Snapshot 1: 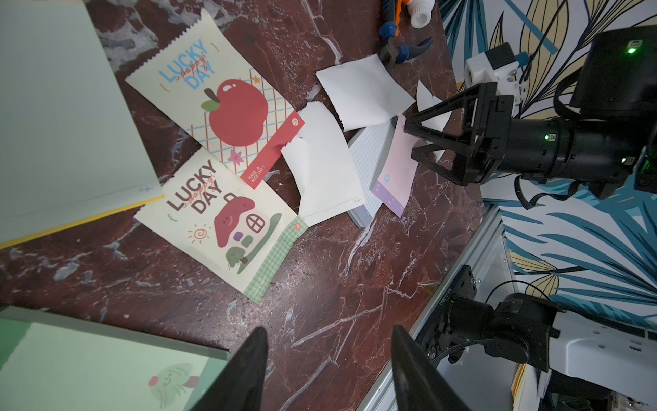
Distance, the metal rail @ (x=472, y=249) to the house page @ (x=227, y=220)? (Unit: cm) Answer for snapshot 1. 51.6 cm.
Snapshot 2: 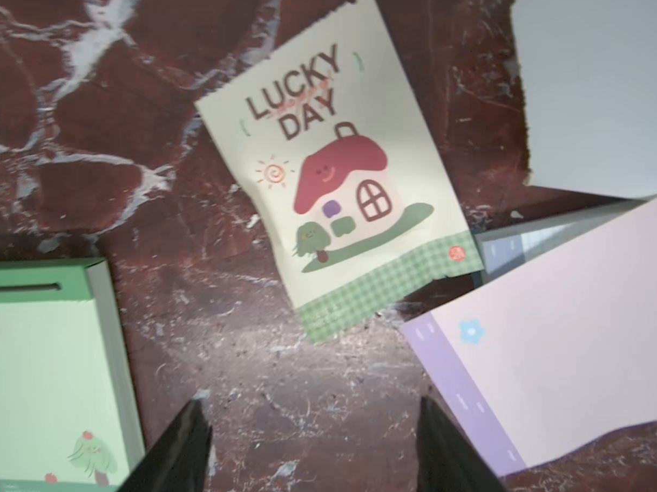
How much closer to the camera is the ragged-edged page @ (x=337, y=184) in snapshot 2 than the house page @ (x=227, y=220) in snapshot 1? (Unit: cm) 4.0 cm.
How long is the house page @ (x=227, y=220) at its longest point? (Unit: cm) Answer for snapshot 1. 12.2 cm.
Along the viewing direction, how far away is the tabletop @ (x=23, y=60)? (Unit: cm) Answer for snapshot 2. 18.2 cm.
